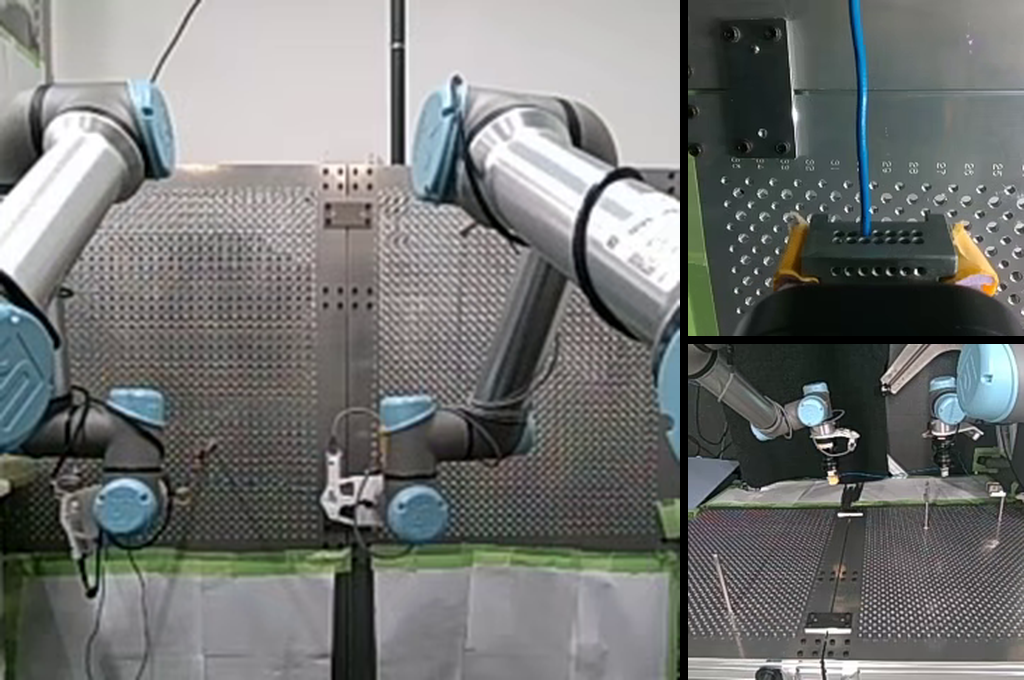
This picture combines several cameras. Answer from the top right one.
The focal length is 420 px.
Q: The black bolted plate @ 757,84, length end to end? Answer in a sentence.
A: Measured end to end, the black bolted plate @ 757,84 is approximately 9.7 cm.
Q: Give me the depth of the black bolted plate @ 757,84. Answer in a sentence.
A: Seen from the camera, the black bolted plate @ 757,84 lies at a depth of 30.7 cm.
